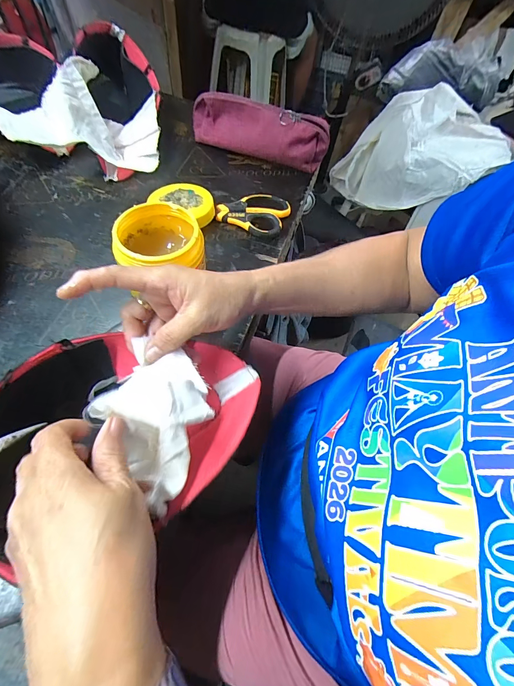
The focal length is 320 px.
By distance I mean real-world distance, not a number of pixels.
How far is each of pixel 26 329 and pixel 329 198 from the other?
1.49 m

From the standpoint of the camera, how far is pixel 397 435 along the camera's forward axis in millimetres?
202

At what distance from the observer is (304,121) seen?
0.50 m

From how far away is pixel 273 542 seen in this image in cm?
31.2

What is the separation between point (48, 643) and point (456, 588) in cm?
17.8

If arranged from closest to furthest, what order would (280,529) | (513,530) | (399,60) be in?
(513,530) → (280,529) → (399,60)

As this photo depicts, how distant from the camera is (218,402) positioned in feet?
1.02

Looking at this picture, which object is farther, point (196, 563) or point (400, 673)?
point (196, 563)

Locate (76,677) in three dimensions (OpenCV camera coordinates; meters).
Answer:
(-0.072, 0.133, 0.129)

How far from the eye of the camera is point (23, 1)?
56.73 inches

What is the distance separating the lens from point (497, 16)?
1135 mm

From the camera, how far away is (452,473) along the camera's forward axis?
16.7cm

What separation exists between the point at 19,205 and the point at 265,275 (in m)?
0.40

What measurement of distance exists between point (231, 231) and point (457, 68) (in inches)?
48.58

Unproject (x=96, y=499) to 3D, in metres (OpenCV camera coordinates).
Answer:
(-0.085, 0.083, 0.171)

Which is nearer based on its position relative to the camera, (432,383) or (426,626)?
(426,626)

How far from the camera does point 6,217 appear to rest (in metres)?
0.44

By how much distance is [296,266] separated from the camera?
12.59 inches

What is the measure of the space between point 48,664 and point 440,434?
20.8cm

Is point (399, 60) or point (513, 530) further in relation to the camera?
point (399, 60)

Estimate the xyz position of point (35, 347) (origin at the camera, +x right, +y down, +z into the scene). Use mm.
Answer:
(-242, 5, 353)

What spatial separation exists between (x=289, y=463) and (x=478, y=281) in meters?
0.23

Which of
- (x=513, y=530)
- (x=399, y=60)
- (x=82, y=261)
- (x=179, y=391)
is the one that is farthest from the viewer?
(x=399, y=60)
